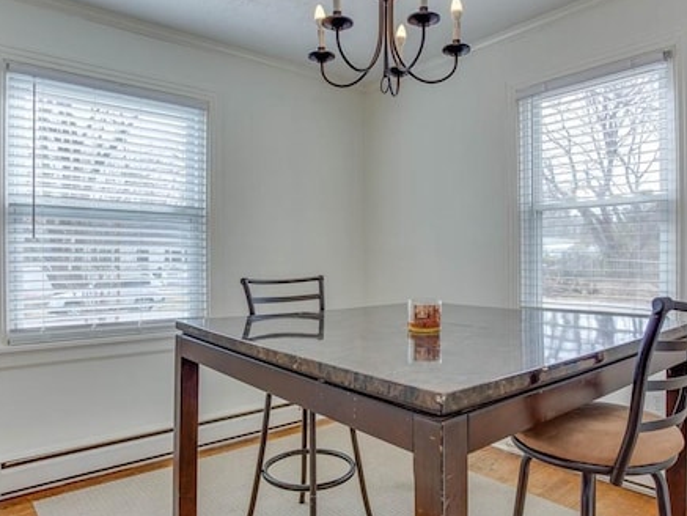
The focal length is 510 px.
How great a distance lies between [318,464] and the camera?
2.63 meters

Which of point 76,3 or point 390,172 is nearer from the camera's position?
point 76,3

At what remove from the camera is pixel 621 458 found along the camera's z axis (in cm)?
105

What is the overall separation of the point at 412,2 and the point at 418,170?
3.59 ft

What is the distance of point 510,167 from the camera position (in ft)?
9.18

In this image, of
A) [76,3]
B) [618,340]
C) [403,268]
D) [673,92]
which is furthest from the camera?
[403,268]

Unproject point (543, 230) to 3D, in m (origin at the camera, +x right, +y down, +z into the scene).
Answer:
(1.06, -0.15, 2.68)

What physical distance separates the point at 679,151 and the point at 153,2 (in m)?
2.54

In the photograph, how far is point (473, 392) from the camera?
2.67 ft

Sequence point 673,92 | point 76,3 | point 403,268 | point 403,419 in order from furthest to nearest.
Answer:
1. point 403,268
2. point 76,3
3. point 673,92
4. point 403,419

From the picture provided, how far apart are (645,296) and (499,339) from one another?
4.63 feet

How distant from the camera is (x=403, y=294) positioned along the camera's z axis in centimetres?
347

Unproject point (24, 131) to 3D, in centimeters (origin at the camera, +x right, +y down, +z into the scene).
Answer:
(-149, -59, 246)

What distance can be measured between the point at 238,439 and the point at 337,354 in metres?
2.20

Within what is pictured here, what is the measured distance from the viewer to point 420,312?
4.60 feet

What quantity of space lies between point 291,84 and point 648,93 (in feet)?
6.91

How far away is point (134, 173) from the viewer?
2778 millimetres

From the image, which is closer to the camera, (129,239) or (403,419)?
(403,419)

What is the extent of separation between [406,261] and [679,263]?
166cm

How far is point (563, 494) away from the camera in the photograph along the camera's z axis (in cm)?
227

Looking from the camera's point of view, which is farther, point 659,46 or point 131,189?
point 131,189

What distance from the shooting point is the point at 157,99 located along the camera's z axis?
2.85m

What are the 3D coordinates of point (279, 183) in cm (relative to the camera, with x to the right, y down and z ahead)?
(-41, -48, 334)
